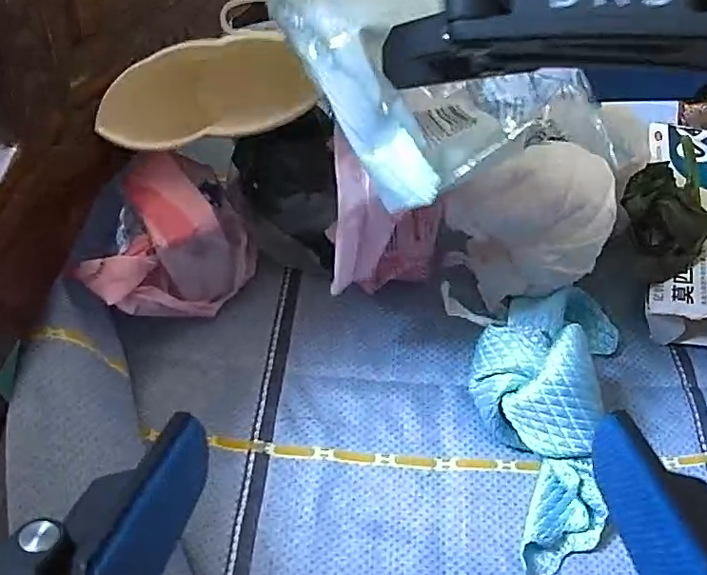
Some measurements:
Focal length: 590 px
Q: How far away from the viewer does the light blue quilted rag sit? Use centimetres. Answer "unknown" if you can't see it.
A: about 17.4 centimetres
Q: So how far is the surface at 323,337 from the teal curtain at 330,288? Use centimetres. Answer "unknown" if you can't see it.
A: unknown
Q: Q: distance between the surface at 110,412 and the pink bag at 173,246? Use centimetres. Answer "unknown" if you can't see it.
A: about 6.2 centimetres
